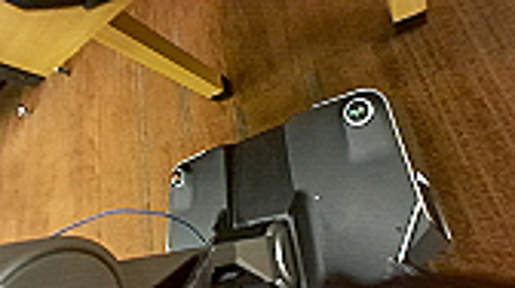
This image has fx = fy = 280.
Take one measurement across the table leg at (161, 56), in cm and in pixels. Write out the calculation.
Real size: about 8.5 cm
Edges: (156, 68), (169, 43)
Size in pixels = sqrt((169 - 156)^2 + (68 - 43)^2) = 28 px
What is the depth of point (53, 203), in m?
1.978
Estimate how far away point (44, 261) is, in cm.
23.6
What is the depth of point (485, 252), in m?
0.609
